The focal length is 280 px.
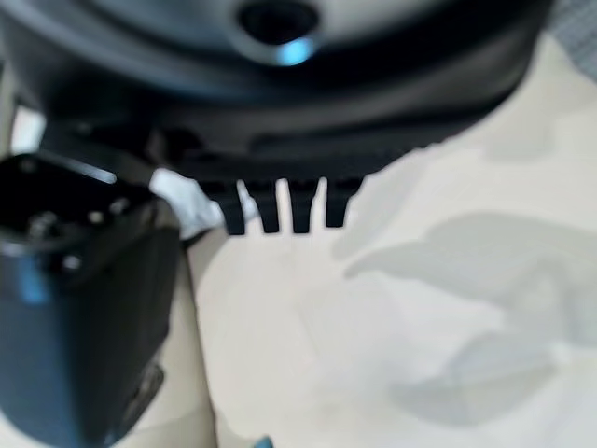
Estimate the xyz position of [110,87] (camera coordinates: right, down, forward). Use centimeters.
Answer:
(-3.0, -2.3, 4.5)

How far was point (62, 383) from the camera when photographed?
0.210 ft

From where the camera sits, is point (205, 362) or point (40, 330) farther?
point (205, 362)

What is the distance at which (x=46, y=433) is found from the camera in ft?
0.233

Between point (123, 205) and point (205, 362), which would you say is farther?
point (205, 362)

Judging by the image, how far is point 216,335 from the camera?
48.6cm

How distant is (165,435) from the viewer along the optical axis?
0.427 m

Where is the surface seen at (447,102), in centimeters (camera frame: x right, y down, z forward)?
(2.8, -2.4, 5.2)

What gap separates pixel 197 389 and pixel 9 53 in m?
0.525

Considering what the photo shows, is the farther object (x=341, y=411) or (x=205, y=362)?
(x=205, y=362)

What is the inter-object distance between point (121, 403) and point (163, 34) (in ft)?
0.305

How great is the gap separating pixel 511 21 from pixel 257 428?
1.570ft

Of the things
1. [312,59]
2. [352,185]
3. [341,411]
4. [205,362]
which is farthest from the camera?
[205,362]

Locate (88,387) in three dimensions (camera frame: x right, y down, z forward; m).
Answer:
(-0.051, 0.038, 0.068)

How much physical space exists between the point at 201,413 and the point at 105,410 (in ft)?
1.505

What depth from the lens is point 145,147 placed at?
59 mm

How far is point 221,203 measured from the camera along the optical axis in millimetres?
114

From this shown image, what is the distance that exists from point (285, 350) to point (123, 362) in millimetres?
319

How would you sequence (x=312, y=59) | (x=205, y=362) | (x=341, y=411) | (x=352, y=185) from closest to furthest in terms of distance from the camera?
1. (x=312, y=59)
2. (x=352, y=185)
3. (x=341, y=411)
4. (x=205, y=362)

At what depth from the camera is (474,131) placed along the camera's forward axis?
21.5 centimetres

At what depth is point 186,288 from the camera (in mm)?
538

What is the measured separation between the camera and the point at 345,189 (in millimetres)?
106
